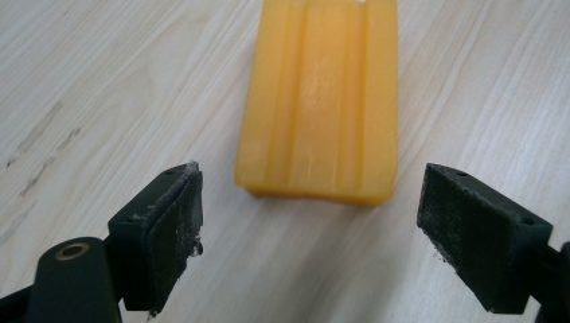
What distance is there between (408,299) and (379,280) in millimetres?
14

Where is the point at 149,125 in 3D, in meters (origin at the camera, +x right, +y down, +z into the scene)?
(-0.082, -0.021, 0.178)

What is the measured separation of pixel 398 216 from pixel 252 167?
76 mm

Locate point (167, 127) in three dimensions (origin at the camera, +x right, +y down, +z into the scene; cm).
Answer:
(-7.0, -2.0, 17.6)

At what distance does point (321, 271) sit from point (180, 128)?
4.46 inches

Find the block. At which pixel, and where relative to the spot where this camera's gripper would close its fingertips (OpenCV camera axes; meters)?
(321, 101), offset (0.007, -0.034, 0.023)

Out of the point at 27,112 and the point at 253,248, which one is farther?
the point at 27,112

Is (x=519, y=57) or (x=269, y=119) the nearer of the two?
(x=269, y=119)

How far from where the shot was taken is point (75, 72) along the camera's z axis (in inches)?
7.80

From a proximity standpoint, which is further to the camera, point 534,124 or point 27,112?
point 27,112

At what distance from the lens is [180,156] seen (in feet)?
0.554

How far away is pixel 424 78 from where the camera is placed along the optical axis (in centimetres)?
16.4

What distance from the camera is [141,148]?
17.3 centimetres

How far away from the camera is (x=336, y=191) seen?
12.4 cm

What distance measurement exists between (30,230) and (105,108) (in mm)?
83

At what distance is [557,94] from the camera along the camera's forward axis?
0.152 m

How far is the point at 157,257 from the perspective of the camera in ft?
0.224

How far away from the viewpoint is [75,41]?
0.679 feet
